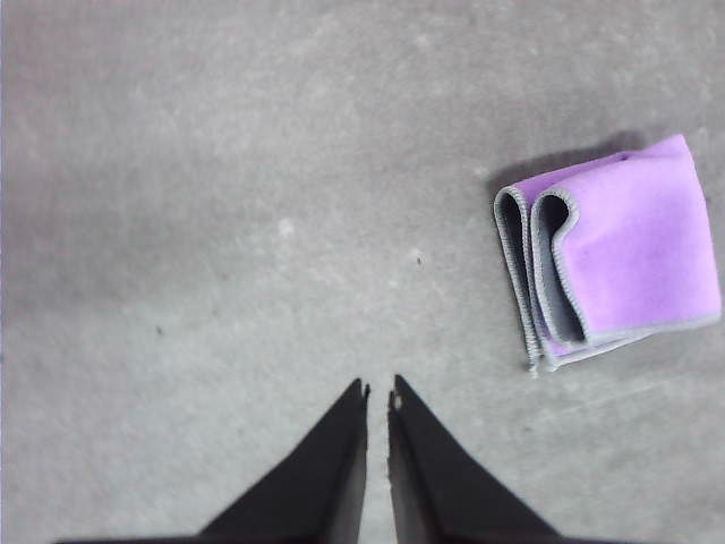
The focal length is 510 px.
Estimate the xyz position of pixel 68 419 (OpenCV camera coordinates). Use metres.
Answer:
(-0.154, 0.074, 0.258)

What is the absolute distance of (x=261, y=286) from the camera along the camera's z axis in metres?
0.286

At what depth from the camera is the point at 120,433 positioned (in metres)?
0.263

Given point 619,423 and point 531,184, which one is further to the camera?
point 619,423

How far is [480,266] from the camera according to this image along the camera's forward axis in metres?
0.320

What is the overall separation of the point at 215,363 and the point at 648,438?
0.906 feet

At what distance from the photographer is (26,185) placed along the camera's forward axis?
26.3 cm

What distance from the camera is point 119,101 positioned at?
0.278m

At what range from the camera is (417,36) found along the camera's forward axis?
0.323 m

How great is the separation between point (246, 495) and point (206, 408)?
21.2 cm

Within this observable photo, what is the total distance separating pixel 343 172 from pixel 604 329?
7.31 inches

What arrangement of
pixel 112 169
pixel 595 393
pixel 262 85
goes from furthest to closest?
pixel 595 393, pixel 262 85, pixel 112 169

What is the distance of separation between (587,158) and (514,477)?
21.0 centimetres

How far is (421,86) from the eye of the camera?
1.053 feet

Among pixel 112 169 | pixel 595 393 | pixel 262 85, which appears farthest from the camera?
pixel 595 393

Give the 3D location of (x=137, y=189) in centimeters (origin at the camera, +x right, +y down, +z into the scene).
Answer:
(-12.8, -4.3, 27.6)

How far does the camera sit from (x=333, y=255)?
29.8 cm

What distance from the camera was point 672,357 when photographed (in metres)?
0.346

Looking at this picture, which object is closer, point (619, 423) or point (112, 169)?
point (112, 169)

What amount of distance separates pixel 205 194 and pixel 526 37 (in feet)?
0.755

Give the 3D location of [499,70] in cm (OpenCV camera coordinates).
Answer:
(7.9, -13.0, 33.5)

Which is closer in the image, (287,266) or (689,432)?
(287,266)

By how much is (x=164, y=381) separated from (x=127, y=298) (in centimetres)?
4.7
